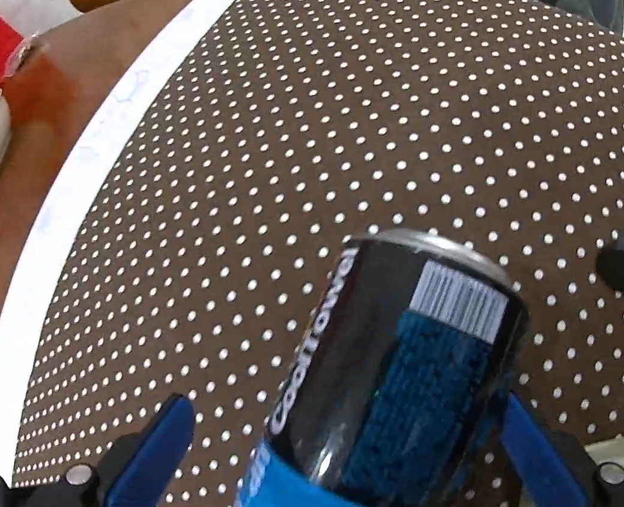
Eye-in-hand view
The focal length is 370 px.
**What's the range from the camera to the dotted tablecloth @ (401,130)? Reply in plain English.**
The dotted tablecloth @ (401,130) lies at roughly 177 mm from the camera.

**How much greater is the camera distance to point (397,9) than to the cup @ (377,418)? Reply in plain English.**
Behind the cup @ (377,418), at a greater camera distance, sits point (397,9), by 130 mm.

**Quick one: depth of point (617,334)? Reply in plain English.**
Point (617,334) appears at a camera distance of 118 mm.

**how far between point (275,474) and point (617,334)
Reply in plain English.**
Point (275,474) and point (617,334) sit about 150 mm from each other.

